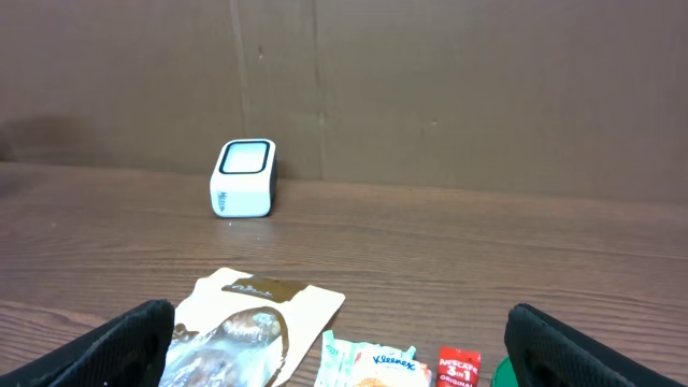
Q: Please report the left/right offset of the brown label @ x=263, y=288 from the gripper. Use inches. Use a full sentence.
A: The lateral shift required before the jaws line up with the brown label @ x=263, y=288 is 3.4 in to the left.
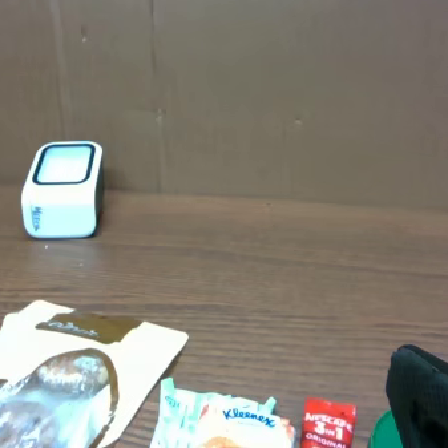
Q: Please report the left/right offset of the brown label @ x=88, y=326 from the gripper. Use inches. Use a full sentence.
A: The lateral shift required before the jaws line up with the brown label @ x=88, y=326 is 3.4 in to the left.
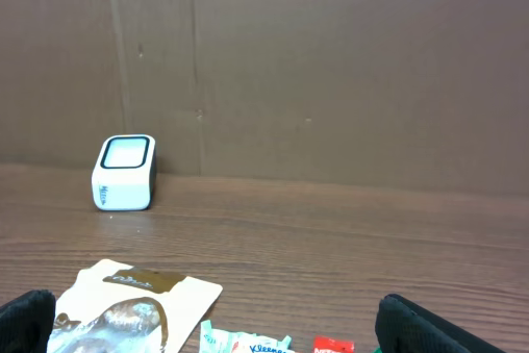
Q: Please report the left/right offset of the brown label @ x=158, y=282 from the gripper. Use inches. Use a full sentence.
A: The lateral shift required before the jaws line up with the brown label @ x=158, y=282 is 2.6 in to the left.
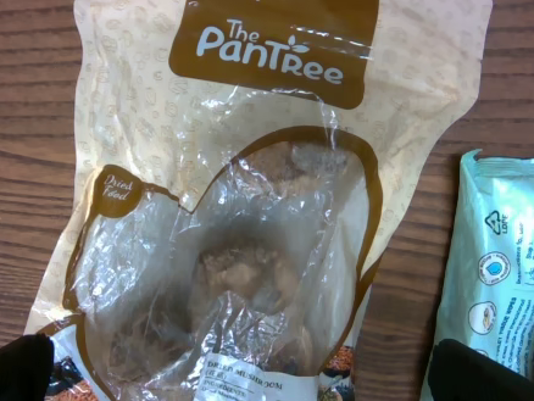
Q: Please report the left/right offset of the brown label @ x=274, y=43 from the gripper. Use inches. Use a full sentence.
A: The lateral shift required before the jaws line up with the brown label @ x=274, y=43 is 0.5 in to the right.
